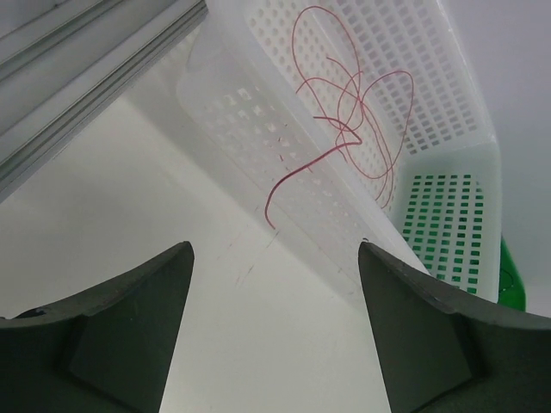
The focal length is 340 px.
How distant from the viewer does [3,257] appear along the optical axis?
0.15 m

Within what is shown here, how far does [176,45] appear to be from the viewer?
0.23 metres

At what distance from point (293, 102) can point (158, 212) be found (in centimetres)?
10.8

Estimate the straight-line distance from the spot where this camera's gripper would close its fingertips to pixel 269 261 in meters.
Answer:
0.11

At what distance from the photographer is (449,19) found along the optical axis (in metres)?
0.32

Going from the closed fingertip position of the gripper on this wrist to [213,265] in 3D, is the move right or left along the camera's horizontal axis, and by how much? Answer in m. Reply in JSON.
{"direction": "left", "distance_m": 0.041}

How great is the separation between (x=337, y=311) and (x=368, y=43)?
0.27 m

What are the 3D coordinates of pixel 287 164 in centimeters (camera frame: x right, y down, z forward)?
(0.6, -2.7, 19.4)

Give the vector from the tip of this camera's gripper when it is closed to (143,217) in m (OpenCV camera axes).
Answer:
(-0.077, -0.014, 0.047)

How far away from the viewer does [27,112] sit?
17.4cm

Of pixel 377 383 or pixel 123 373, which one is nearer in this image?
pixel 123 373

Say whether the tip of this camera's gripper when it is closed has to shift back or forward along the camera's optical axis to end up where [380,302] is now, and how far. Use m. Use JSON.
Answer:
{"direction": "back", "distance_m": 0.028}

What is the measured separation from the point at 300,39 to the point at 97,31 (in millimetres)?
183

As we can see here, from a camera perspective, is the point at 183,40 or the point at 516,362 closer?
the point at 516,362

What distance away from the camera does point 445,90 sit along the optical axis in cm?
36.6

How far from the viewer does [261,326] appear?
246mm

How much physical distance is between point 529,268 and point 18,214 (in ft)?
2.29

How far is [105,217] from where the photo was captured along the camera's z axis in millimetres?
182

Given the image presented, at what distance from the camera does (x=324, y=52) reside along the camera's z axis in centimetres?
34.1

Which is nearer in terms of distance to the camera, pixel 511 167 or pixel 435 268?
pixel 435 268

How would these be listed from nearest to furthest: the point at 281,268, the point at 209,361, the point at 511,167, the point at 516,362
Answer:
the point at 516,362 < the point at 209,361 < the point at 281,268 < the point at 511,167

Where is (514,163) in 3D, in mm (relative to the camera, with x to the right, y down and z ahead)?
(307, -62, 432)

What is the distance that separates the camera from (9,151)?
163 millimetres

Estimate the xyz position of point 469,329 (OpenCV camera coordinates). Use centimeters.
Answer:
(3.7, 2.3, 6.4)

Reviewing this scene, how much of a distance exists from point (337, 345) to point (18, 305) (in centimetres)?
24.1

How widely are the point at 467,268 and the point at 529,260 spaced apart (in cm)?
32.8

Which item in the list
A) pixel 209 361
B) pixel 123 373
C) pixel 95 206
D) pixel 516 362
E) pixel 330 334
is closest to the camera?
pixel 516 362
